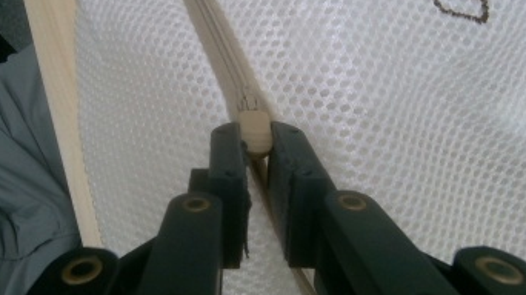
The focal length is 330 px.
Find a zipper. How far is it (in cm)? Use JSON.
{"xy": [248, 108], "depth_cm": 11.4}
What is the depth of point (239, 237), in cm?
7.6
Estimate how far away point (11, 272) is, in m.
0.227
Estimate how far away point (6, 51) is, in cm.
41.5
